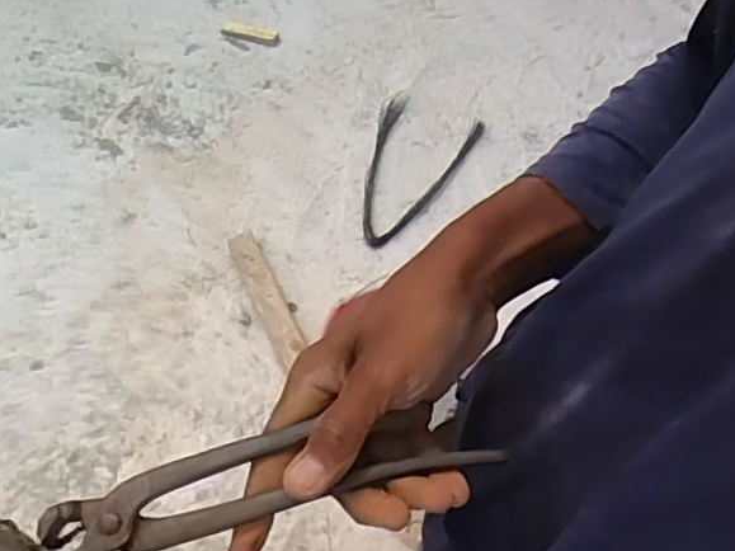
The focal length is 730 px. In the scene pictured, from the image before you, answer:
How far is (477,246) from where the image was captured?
38.3 cm

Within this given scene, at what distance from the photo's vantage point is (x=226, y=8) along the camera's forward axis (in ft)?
6.929

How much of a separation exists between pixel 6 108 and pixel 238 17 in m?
0.673

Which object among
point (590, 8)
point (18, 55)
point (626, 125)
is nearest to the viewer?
point (626, 125)

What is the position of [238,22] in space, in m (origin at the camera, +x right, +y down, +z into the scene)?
(-0.372, -0.728, 2.095)

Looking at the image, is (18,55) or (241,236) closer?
(241,236)

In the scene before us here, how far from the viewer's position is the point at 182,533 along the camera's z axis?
1.163ft

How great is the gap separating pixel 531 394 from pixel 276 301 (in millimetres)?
1240

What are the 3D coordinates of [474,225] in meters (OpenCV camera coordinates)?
(0.058, -0.027, 0.395)

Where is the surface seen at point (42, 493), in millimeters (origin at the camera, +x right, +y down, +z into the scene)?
(-591, 396, 1372)

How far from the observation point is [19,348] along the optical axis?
5.015 ft

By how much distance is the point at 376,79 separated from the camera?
1.970 m

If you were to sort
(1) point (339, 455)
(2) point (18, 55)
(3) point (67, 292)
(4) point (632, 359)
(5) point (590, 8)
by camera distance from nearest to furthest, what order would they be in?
(4) point (632, 359)
(1) point (339, 455)
(3) point (67, 292)
(2) point (18, 55)
(5) point (590, 8)

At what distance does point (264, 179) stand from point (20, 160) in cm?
57.2

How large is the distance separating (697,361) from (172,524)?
0.248 m

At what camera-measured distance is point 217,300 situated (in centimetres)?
160.1

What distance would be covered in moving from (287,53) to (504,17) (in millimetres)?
654

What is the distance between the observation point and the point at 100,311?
1.590m

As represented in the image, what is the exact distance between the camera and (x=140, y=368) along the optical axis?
1.513 m

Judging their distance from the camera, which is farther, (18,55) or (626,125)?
(18,55)

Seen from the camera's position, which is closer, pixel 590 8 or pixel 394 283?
pixel 394 283

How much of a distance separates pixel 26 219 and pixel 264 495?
4.985 feet

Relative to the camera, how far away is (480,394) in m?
0.423
